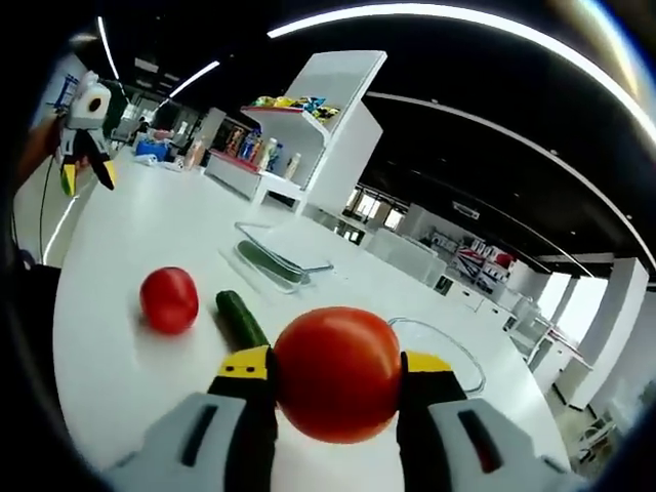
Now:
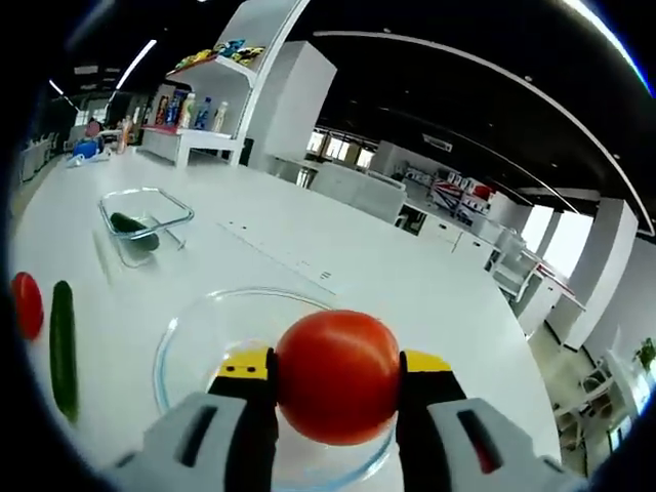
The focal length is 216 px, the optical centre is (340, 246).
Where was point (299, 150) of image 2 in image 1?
[340, 205]
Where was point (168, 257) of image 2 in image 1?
[306, 291]
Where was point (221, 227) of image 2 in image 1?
[328, 274]
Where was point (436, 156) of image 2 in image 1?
[462, 223]
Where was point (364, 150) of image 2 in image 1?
[394, 210]
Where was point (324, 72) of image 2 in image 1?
[371, 132]
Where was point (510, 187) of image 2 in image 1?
[531, 255]
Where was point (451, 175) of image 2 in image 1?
[475, 243]
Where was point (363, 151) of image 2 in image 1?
[393, 211]
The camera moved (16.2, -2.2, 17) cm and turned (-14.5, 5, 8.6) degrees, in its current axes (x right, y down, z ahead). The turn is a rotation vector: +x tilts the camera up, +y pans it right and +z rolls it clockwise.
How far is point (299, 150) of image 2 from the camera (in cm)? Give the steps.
Same point in image 1: (340, 205)
Lens distortion: too large to triangulate
Depth: about 333.1 cm
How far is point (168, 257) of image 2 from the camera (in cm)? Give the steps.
Same point in image 1: (306, 291)
Lens distortion: too large to triangulate
Depth: about 24.6 cm
